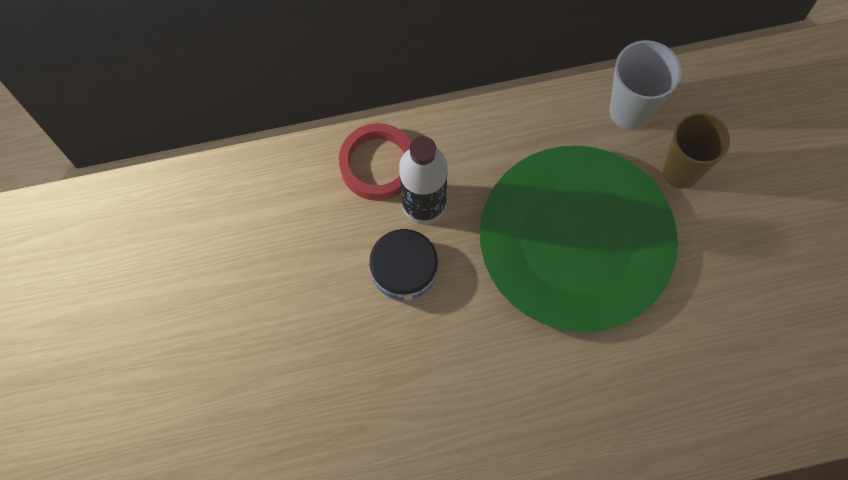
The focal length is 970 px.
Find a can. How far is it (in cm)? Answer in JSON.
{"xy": [403, 264], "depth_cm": 119.1}
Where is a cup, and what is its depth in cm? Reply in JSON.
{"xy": [697, 145], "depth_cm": 123.6}
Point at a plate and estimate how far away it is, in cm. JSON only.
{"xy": [578, 238], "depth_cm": 123.3}
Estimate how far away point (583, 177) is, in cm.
125.6
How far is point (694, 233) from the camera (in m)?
1.238
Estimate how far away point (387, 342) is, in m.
1.195
